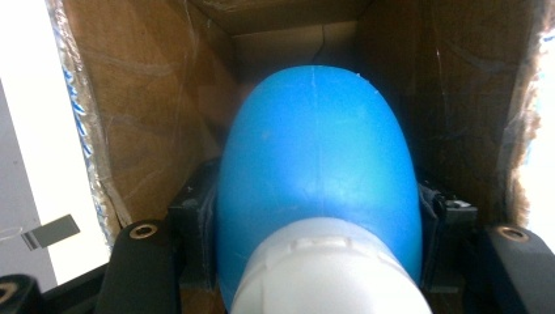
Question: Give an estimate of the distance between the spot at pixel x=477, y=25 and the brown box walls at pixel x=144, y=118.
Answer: The distance is about 3.8 in.

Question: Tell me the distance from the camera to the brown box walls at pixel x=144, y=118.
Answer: Maybe 3.4 in.

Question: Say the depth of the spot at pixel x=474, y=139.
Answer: 3.0 in from the camera.

